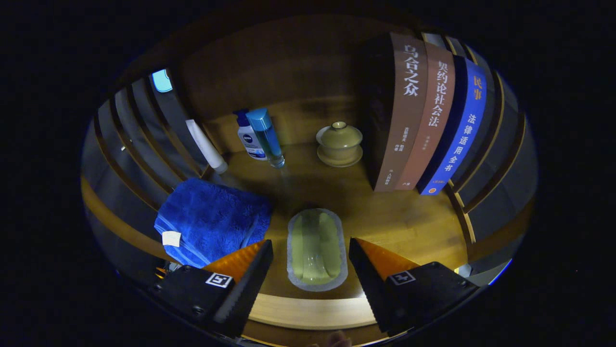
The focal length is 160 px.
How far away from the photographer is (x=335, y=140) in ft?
0.83

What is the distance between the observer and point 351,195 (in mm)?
250

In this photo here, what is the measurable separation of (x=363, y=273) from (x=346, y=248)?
0.10 m

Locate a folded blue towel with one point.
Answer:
(211, 221)

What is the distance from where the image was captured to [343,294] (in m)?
0.14

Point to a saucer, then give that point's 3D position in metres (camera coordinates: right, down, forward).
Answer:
[340,163], at (0.051, -0.034, 0.280)

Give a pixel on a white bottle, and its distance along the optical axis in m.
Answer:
[248, 137], 0.285 m

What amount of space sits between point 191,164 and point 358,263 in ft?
1.24

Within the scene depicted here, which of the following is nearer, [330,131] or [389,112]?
[389,112]

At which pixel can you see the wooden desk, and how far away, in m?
[409,217], 0.205 m

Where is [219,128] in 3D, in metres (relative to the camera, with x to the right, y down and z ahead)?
(-0.224, -0.142, 0.315)

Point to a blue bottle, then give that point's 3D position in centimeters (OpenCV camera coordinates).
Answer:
(267, 135), at (-7.5, -8.6, 24.8)

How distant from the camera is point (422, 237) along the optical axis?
0.18 m

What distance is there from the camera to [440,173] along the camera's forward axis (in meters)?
0.17

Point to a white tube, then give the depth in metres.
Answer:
(206, 144), 0.267 metres

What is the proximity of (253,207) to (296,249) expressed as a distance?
8.5cm

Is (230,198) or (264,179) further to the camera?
(264,179)

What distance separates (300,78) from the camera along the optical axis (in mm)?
226

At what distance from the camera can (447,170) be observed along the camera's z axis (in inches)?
6.40

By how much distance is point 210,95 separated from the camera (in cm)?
23.7

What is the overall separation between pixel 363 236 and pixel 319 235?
0.231 feet

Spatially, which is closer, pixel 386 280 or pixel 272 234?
pixel 386 280

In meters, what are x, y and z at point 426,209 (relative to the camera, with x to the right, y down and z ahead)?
(0.187, 0.056, 0.205)
